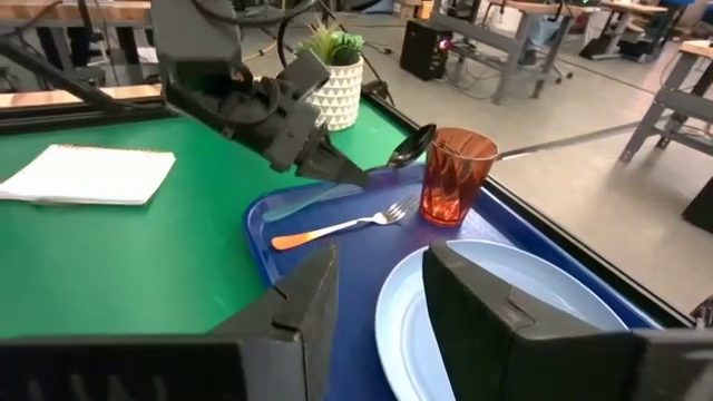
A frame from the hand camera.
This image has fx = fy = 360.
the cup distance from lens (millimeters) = 440
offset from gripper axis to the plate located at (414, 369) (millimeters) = 44 right and 205 down
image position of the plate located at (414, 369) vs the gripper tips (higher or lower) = lower
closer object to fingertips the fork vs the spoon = spoon
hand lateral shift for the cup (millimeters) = 106 right
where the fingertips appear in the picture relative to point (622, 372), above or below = above
